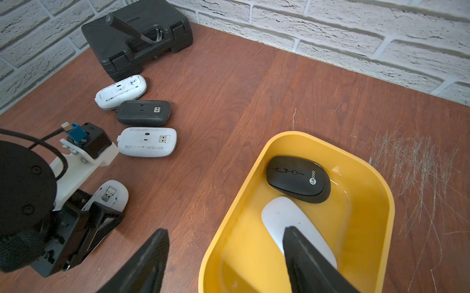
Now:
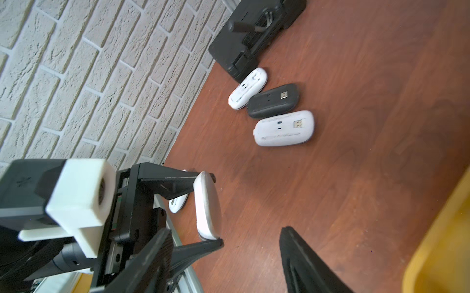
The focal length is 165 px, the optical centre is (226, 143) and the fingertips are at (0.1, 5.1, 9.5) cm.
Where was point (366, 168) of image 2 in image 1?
[205, 182]
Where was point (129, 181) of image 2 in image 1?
out of view
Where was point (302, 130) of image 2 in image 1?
[165, 145]
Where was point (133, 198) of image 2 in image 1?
out of view
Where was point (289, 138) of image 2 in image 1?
[153, 150]
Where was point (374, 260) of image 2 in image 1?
[196, 255]
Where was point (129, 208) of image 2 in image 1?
out of view
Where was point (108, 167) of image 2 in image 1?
out of view
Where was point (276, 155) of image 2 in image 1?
[139, 165]
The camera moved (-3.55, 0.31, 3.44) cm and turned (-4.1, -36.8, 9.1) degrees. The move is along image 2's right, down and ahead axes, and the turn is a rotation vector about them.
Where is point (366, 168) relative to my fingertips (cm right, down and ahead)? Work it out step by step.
Match in image 1: (205, 182)
Lens distortion: small
With the camera's turn undone = (205, 182) rotated by (4.1, 36.8, -9.1) degrees = (325, 168)
Parallax in x = 325 - 366 = -41 px
Pixels from centre = 325 - 226 = 99 px
Depth = (focal length * move right - pixels from centre * move ahead) / parallax = (165 * (-3.55) - 99 * 3.44) / (-41) = (-585.75 - 340.56) / (-41) = -926.31 / (-41) = 22.6 cm
Right of the camera: about 19.2 cm
Down from the camera: about 3.1 cm
Offset = (right, down, depth) - fingertips = (19.2, 3.1, 22.6) - (0.1, 5.1, 9.5) = (19.1, -2.0, 13.1) cm
Between the fingers? no
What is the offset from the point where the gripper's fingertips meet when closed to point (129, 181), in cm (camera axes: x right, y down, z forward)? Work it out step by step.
Match in image 1: out of view, so can't triangulate
Depth: about 17.8 cm
Right of the camera: about -10.5 cm
Down from the camera: about 3.8 cm
Offset = (right, down, depth) - fingertips = (-10.5, 3.8, 17.8) - (0.1, 5.1, 9.5) = (-10.6, -1.3, 8.3) cm
Between the fingers? no
